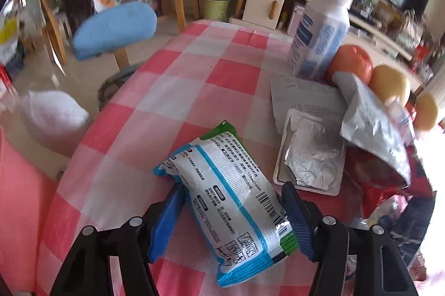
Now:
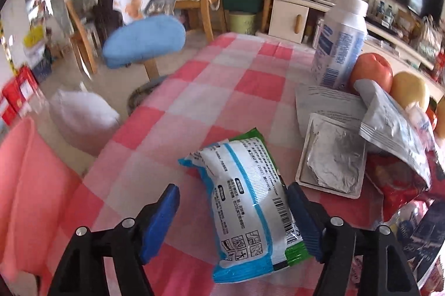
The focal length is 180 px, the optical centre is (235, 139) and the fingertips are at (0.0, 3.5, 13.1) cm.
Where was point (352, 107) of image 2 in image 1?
[330, 100]
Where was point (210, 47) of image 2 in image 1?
[182, 36]
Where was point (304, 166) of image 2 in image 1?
[281, 164]
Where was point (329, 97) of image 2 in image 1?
[306, 90]
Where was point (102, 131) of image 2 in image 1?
[71, 132]
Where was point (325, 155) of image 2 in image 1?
[303, 153]
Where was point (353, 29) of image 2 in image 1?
[336, 20]
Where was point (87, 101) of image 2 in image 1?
[55, 102]
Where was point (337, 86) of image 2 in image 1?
[313, 77]
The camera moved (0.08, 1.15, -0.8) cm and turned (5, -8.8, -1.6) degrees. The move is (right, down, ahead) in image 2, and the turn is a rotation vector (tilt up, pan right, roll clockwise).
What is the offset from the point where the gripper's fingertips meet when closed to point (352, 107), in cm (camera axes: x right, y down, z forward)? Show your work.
Match in image 1: (330, 100)
Lens distortion: too large to triangulate
Estimated depth ≈ 17.3 cm
Right of the camera ≈ 13.5 cm
Down from the camera ≈ -3.7 cm
Offset = (right, down, depth) - fingertips = (13.5, -3.7, 17.3) - (0.0, 3.5, 13.1) = (13.5, -7.2, 4.2) cm
If I closed now, would that point be between the fingertips? no
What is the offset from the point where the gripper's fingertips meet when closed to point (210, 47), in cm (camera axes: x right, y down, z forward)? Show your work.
Match in image 1: (182, 36)
Lens distortion: too large to triangulate
Estimated depth ≈ 28.8 cm
Right of the camera ≈ -4.4 cm
Down from the camera ≈ -16.3 cm
Offset = (right, down, depth) - fingertips = (-4.4, -16.3, 28.8) - (0.0, 3.5, 13.1) = (-4.4, -19.8, 15.7) cm
If I closed now, would that point be between the fingertips? no
